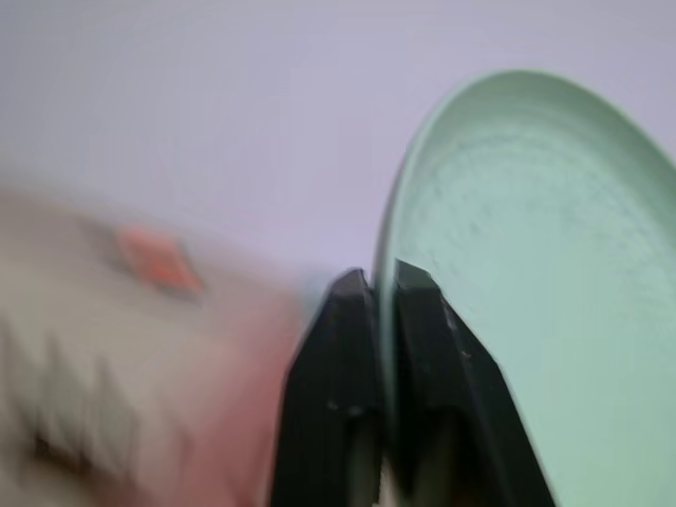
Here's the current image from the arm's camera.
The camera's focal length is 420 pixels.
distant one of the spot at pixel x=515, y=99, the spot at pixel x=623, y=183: The spot at pixel x=623, y=183.
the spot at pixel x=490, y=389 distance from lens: 6 cm.
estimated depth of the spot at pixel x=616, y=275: 16 cm.
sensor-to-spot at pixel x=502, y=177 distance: 14 cm.
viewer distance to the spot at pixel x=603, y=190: 16 cm.
